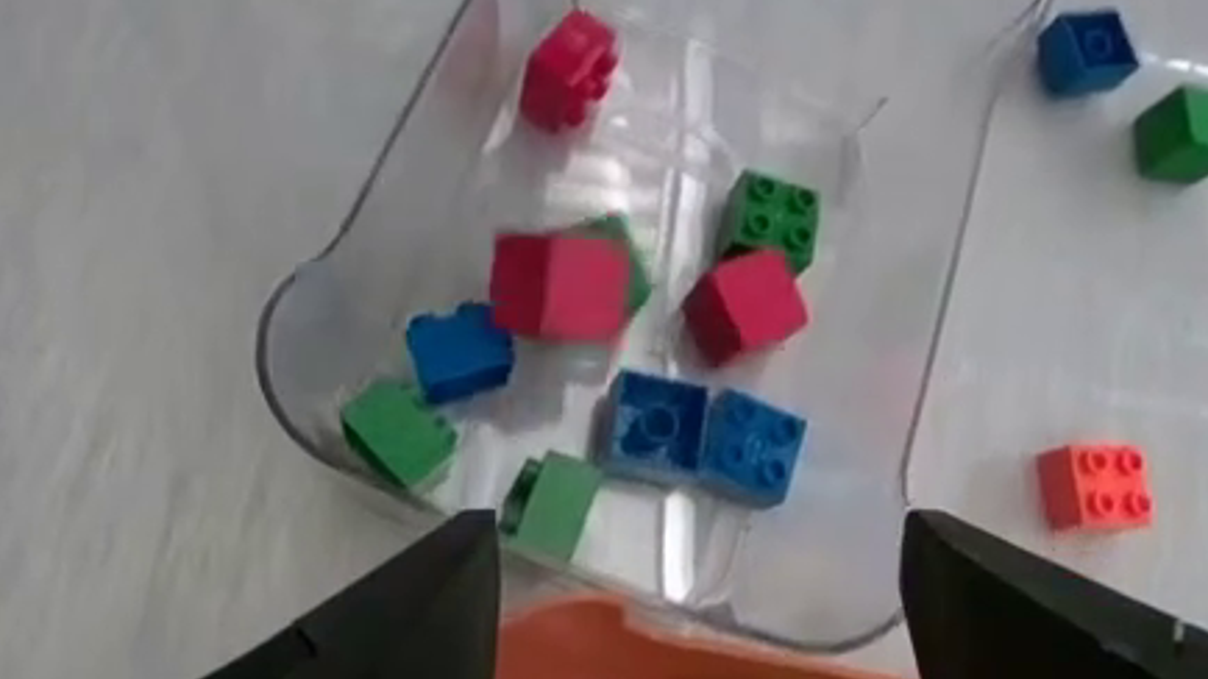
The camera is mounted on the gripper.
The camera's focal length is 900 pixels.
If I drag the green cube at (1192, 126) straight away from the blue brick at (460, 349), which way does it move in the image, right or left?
right
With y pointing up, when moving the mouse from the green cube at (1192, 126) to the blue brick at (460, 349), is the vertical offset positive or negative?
negative
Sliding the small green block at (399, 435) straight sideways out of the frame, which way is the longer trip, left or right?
right
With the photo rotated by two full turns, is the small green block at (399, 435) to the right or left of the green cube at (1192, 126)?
left
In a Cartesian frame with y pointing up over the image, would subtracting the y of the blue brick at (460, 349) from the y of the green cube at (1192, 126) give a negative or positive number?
positive
